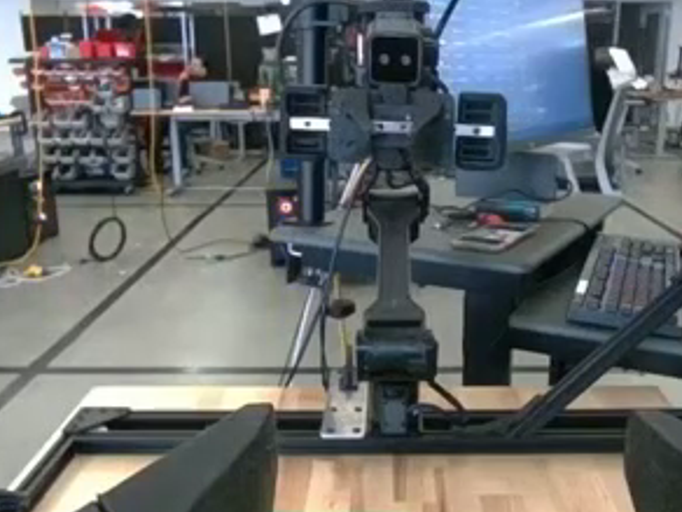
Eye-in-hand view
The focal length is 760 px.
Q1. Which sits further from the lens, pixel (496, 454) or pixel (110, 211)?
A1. pixel (110, 211)

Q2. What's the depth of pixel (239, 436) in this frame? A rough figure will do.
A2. 9 cm

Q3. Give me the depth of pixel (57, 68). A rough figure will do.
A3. 494 cm

